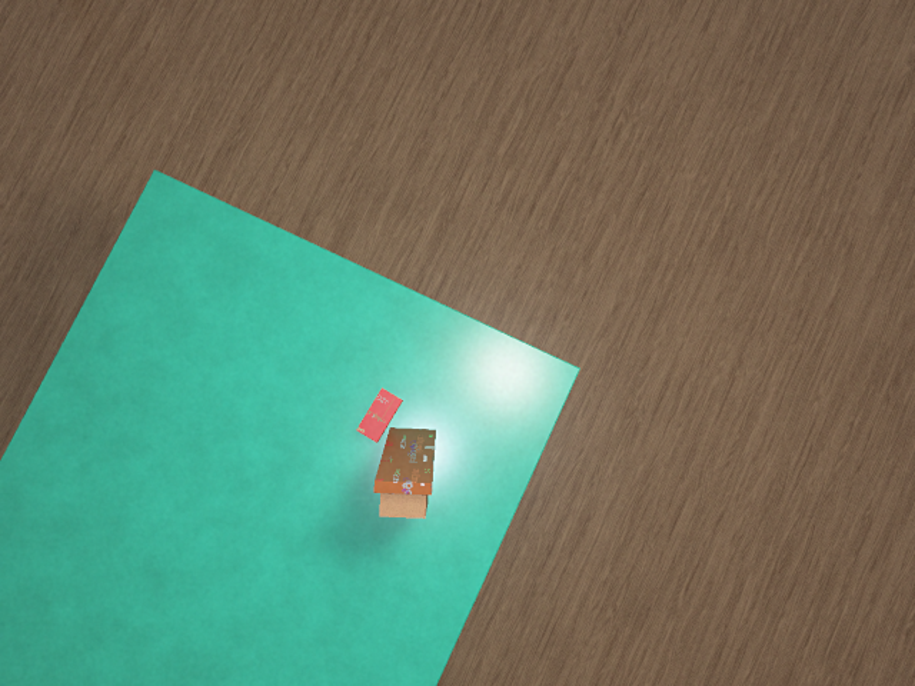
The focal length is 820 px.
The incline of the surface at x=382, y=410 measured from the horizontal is 0 degrees.
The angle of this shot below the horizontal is 84 degrees.
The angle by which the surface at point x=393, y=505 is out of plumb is 90 degrees.
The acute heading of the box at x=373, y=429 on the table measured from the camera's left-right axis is 59 degrees.
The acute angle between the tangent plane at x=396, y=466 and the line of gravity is 15 degrees.
